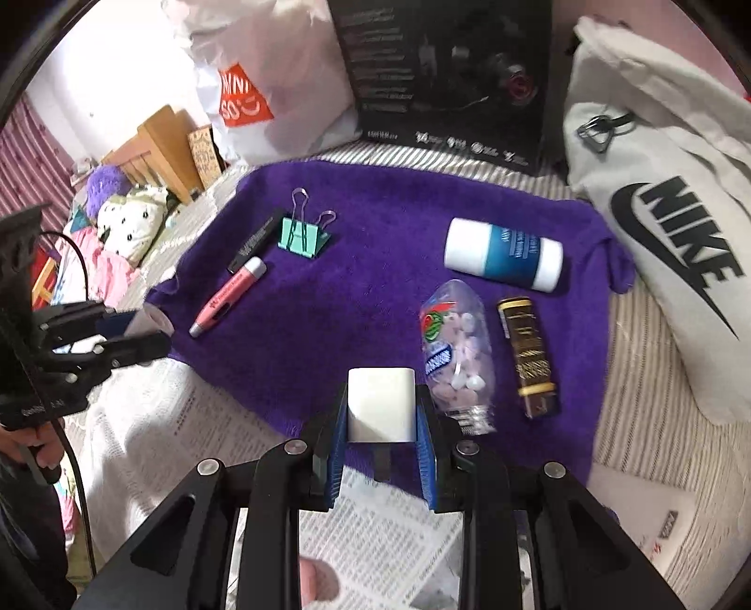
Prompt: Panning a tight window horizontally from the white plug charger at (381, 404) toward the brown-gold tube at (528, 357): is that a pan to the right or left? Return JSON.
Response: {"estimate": "right"}

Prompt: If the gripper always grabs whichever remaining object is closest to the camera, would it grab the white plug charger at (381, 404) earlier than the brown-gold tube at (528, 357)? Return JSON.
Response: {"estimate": "yes"}

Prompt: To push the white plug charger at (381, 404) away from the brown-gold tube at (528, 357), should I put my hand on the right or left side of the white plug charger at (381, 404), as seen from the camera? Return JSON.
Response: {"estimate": "right"}

